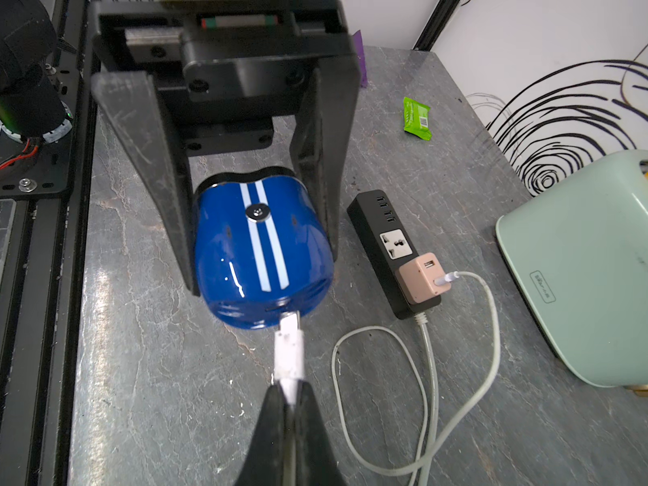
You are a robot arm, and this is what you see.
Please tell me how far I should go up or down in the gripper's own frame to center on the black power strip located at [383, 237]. 61 millimeters down
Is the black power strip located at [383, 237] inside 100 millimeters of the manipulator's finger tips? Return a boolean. false
